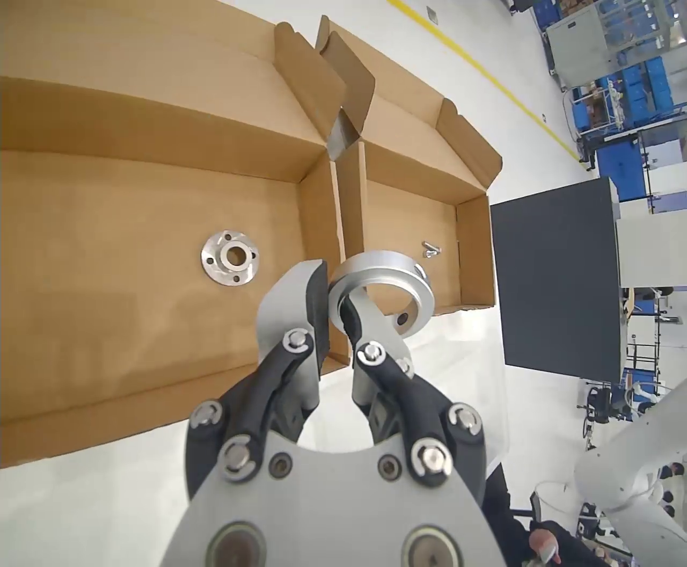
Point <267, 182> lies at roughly 28.6 centimetres from the camera.
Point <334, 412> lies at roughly 32.8 centimetres from the camera.
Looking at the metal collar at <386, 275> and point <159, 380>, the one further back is point <159, 380>.
